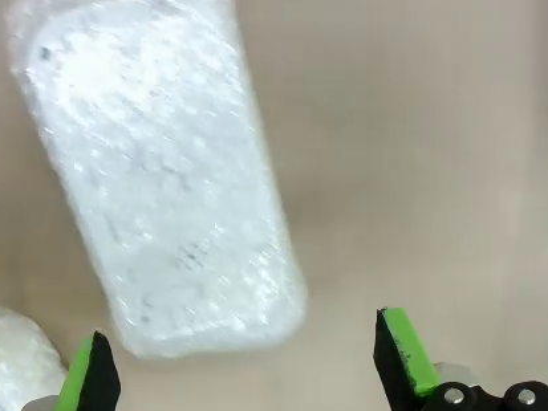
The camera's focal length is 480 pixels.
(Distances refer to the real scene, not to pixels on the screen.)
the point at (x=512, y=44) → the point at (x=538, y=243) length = 13.4 centimeters
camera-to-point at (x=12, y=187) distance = 21.2 centimeters
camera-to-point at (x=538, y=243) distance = 28.8 centimeters
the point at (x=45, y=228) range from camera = 22.3 centimeters
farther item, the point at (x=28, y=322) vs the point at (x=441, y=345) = the point at (x=441, y=345)
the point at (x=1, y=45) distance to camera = 18.5 centimeters
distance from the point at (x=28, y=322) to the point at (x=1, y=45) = 14.5 centimeters
